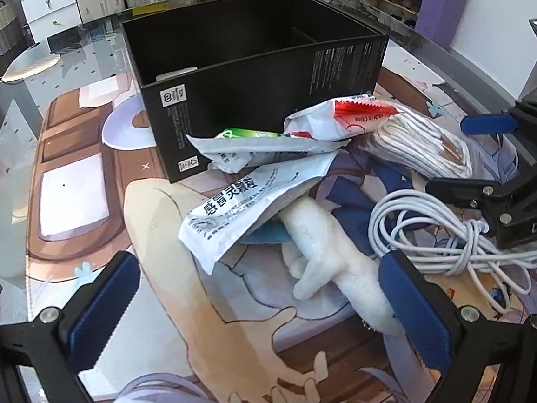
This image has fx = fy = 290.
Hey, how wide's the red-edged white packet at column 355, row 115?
Around 0.022 m

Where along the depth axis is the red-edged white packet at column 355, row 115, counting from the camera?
Around 0.151 m

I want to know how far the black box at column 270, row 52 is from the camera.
Around 0.147 m

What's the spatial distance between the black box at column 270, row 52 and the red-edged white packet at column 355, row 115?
Around 0.058 m

